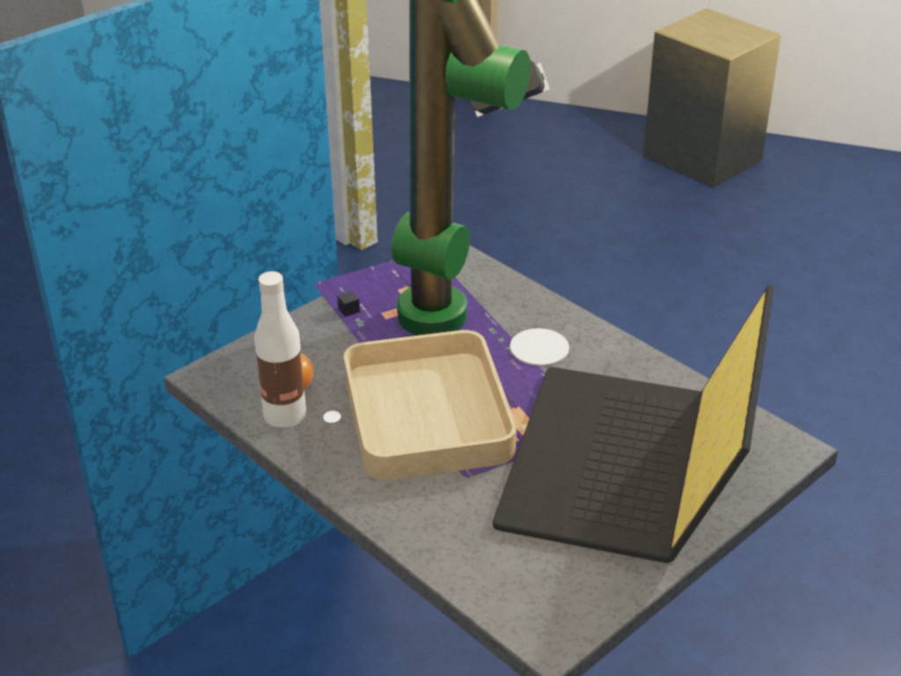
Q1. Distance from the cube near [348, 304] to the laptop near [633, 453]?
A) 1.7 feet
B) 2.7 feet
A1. A

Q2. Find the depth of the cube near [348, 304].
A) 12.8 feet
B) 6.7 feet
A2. B

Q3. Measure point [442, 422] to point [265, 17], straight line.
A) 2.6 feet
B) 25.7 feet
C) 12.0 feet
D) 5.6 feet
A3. A

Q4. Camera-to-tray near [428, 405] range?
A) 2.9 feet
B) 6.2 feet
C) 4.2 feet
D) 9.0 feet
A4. B

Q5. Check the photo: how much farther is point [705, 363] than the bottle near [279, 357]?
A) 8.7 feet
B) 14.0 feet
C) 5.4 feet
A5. C

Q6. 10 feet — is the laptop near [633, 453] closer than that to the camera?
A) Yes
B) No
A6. A

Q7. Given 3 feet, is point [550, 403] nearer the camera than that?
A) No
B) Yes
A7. A

